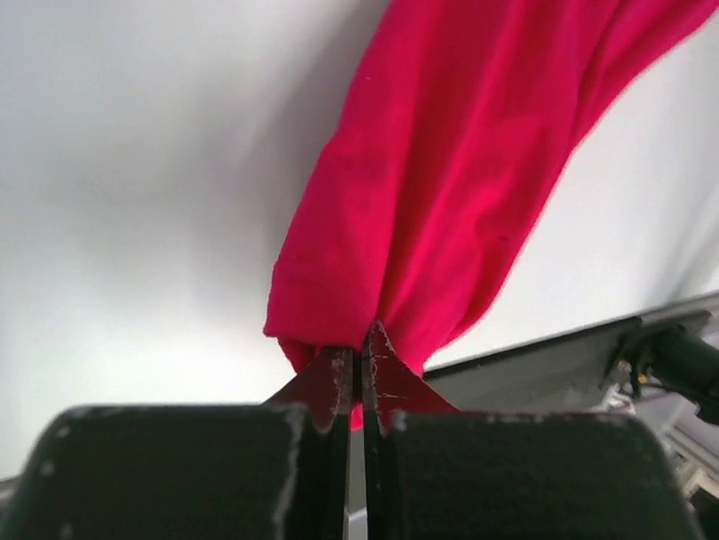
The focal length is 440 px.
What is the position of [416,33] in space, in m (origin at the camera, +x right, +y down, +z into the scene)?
(0.019, -0.080, 0.145)

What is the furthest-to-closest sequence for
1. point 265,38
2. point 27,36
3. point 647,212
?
point 647,212
point 265,38
point 27,36

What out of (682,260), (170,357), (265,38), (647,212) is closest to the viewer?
(265,38)

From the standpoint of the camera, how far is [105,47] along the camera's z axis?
0.122 metres

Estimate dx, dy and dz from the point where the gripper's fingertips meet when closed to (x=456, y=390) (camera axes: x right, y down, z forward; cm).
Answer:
(7.3, 6.9, 16.7)

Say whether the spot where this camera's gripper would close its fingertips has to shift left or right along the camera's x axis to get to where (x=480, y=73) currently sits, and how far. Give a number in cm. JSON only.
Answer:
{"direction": "right", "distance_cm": 4.7}

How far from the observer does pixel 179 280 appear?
0.167 m

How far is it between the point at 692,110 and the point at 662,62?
2.70 inches

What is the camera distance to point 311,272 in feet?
0.413

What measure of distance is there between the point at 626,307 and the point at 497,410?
6.52 inches

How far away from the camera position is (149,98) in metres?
0.133

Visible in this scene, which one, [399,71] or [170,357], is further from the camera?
[170,357]

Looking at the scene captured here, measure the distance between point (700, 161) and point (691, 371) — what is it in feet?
0.726

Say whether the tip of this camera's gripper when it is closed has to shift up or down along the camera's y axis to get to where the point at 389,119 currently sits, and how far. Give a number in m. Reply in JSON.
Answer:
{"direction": "up", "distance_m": 0.068}

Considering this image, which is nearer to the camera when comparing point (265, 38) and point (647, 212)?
point (265, 38)

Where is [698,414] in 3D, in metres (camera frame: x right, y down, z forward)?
(0.346, 0.145, 0.434)

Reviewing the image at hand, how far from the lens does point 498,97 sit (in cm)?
17.5

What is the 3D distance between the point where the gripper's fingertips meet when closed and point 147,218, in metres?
0.079

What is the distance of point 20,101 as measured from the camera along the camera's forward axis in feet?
0.388

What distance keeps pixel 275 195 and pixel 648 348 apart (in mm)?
456

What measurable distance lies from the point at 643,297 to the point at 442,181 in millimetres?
355

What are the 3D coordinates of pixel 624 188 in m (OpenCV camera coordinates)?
(0.186, -0.058, 0.301)

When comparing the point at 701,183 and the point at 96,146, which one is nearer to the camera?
the point at 96,146

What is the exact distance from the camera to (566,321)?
1.168ft

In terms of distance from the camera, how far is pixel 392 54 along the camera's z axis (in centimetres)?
14.2

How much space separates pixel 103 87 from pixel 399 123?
0.091 meters

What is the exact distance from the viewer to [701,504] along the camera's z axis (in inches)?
46.76
